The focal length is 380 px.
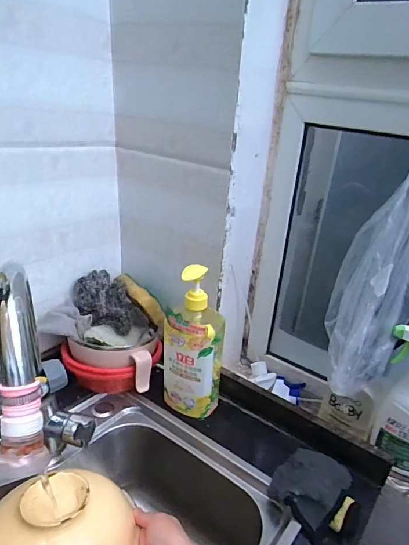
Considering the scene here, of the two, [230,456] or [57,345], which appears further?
[57,345]

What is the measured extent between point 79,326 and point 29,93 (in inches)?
13.98

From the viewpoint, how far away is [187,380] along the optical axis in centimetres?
61.8

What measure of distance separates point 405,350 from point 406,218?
18.3cm

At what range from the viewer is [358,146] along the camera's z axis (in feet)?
3.511

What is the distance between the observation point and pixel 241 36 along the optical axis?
52.4 cm

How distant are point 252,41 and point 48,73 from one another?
30.0 cm

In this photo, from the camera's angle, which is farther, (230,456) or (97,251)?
(97,251)

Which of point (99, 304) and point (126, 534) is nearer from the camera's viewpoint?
point (126, 534)

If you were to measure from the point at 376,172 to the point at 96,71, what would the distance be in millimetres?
700

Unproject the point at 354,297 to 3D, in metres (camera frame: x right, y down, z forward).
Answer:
(0.217, 0.038, 0.529)

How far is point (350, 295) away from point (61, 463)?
1.679 feet

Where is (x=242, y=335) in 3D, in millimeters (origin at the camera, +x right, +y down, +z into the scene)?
(81, 135, 782)

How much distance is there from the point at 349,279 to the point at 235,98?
30.0 cm

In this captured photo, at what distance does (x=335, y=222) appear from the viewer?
1195mm

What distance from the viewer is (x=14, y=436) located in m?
0.302

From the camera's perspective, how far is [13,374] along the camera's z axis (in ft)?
1.001

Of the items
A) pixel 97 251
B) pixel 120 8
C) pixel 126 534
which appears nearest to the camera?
pixel 126 534

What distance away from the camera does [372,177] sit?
3.312 feet

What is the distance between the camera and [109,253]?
31.03 inches

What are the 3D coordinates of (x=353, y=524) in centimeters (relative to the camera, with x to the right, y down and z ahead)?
(19.9, 33.7, 45.3)

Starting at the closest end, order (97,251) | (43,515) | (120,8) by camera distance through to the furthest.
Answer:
(43,515), (120,8), (97,251)

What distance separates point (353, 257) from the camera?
0.548 m
